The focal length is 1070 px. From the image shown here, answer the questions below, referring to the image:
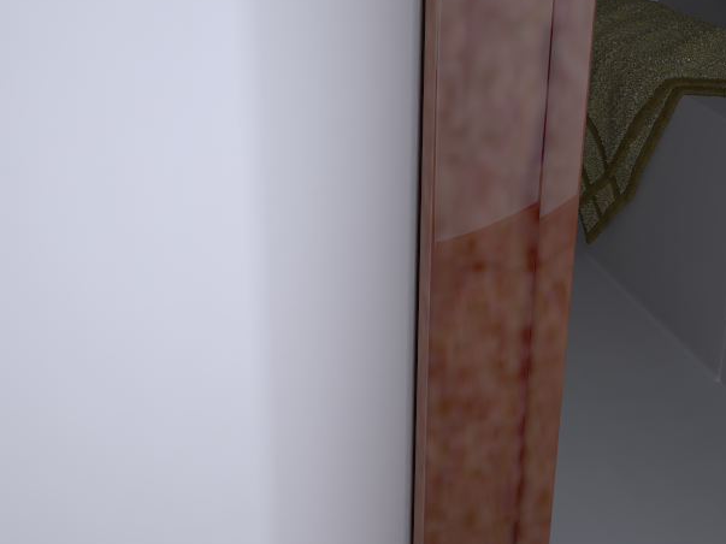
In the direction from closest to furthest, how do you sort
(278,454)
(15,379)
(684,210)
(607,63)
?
(15,379), (278,454), (684,210), (607,63)

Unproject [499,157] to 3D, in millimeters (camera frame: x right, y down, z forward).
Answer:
(66, -56, 518)

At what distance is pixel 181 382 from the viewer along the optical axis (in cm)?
59

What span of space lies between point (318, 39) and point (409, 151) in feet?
0.26

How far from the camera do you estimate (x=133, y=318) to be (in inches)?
22.2

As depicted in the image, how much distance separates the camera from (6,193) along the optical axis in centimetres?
52

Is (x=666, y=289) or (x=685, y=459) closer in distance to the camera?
(x=685, y=459)

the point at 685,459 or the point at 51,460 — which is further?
the point at 685,459

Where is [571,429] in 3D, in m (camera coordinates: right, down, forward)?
(0.34, 0.25, 1.75)

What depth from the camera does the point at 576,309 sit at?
2.11m

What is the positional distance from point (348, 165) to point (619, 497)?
118 centimetres

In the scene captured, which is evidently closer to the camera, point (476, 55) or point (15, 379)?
point (476, 55)

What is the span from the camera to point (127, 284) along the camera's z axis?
555 mm

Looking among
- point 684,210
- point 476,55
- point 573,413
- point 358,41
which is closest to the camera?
point 476,55

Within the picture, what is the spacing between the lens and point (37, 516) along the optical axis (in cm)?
60

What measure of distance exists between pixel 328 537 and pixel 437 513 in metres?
0.09

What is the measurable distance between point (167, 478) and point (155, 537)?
0.14 ft

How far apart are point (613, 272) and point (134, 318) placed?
1772 millimetres

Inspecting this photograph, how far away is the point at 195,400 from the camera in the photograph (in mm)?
597

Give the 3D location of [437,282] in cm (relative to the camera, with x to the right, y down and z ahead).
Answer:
(4, 0, 54)

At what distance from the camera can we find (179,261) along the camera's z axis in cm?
56

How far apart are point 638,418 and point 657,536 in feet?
0.95

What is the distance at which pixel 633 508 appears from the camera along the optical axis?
5.18ft
